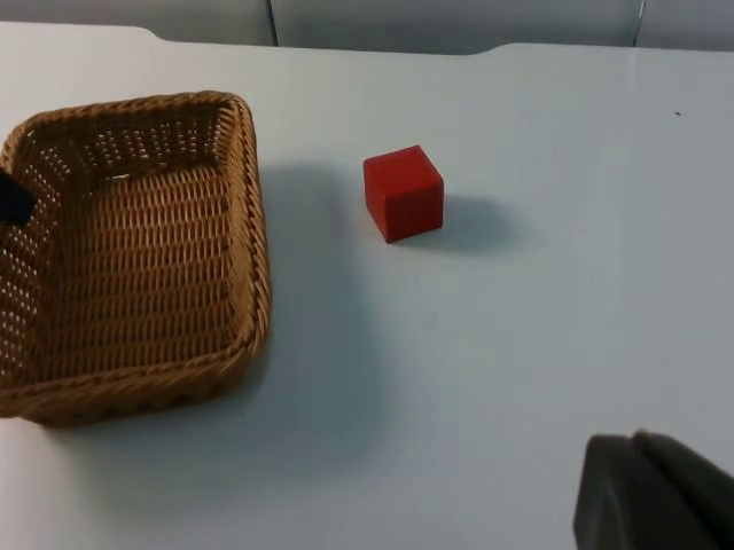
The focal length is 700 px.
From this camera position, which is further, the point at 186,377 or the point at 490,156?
the point at 490,156

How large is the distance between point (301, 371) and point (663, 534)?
1.316 feet

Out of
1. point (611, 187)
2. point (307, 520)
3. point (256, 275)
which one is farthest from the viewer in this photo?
point (611, 187)

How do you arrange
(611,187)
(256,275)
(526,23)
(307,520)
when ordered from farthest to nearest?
1. (526,23)
2. (611,187)
3. (256,275)
4. (307,520)

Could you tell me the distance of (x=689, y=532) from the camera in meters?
0.088

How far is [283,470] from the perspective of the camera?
0.431m

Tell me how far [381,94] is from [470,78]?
9.3 centimetres

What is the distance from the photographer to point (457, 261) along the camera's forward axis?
540mm

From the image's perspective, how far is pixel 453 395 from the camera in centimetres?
45.9

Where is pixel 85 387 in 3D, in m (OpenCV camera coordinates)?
(-0.164, 0.055, 0.413)

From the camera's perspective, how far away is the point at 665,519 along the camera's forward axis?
0.296ft

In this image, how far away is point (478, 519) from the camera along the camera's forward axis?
402mm

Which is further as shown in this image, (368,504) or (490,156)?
(490,156)

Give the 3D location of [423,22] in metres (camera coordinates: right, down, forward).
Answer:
(0.064, -0.304, 0.782)

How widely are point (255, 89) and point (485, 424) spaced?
44.5 centimetres

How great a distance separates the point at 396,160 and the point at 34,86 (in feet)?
1.426

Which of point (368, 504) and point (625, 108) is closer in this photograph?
point (368, 504)

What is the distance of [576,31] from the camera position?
2.482ft

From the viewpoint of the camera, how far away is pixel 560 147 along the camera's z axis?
62.7cm

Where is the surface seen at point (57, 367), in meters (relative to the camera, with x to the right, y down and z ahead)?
(-0.208, 0.049, 0.476)

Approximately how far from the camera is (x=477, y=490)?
414mm

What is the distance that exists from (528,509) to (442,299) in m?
0.167

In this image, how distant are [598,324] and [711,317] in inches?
3.04
